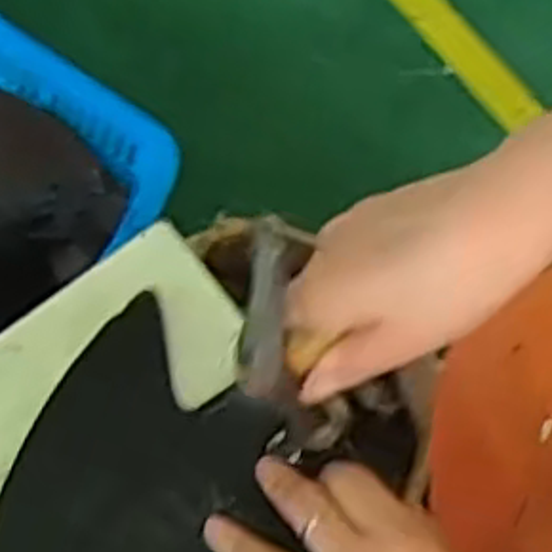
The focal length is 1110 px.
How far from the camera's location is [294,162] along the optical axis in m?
1.433

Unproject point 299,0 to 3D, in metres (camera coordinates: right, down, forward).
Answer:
(0.028, -0.341, 1.440)

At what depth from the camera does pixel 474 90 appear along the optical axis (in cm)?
141.1

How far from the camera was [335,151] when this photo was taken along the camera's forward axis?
1.435 m

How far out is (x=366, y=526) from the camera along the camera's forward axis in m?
0.454

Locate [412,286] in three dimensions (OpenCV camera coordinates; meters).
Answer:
(0.052, 0.005, 0.432)

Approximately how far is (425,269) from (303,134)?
102.1cm

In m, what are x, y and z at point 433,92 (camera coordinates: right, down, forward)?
(0.191, -0.224, 1.420)

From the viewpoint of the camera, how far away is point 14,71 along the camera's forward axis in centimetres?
123.2

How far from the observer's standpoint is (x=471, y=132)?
56.21 inches

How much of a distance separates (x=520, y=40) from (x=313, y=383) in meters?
1.023

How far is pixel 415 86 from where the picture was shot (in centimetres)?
141.9

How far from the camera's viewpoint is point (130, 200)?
121.2 cm

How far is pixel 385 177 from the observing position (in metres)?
1.430

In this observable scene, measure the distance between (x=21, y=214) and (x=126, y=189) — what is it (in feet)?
0.423

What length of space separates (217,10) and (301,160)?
8.42 inches
